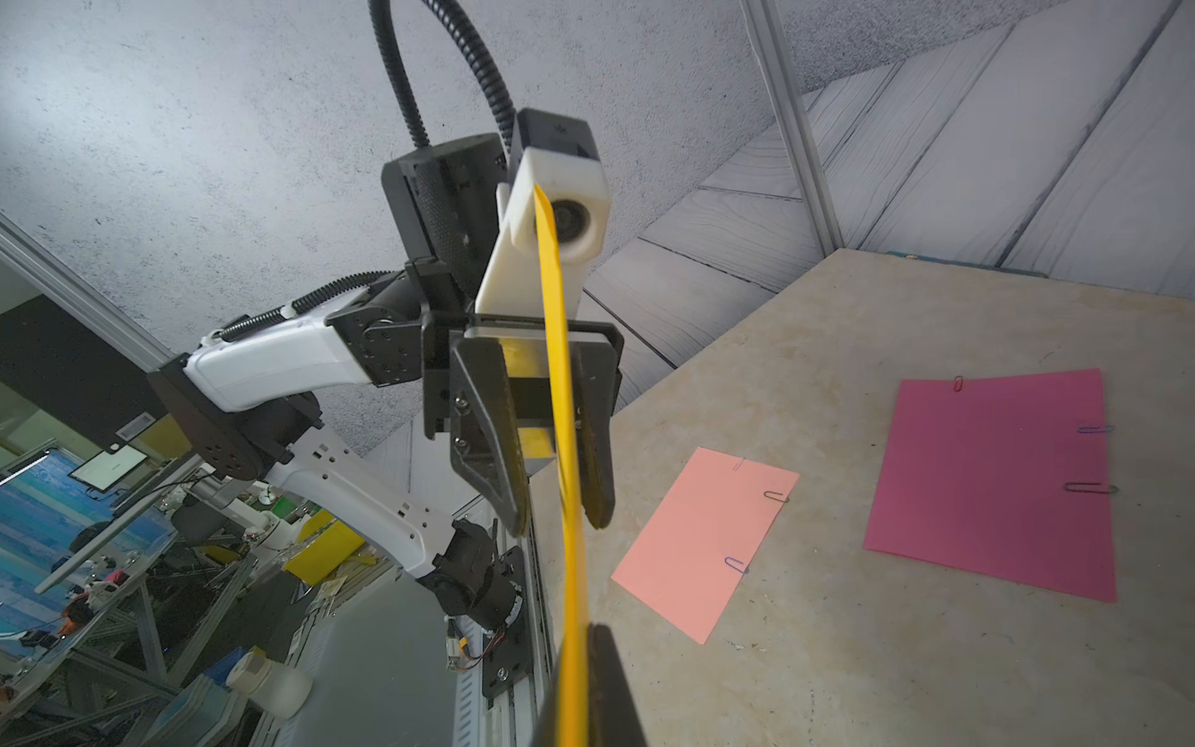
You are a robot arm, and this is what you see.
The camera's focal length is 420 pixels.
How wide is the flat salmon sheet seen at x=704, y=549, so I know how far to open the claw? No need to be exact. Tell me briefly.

13 centimetres or so.

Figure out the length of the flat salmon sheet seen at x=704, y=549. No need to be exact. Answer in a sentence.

It measures roughly 20 centimetres.

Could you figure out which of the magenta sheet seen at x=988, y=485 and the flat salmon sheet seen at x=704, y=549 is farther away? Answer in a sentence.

The flat salmon sheet, it's more distant.

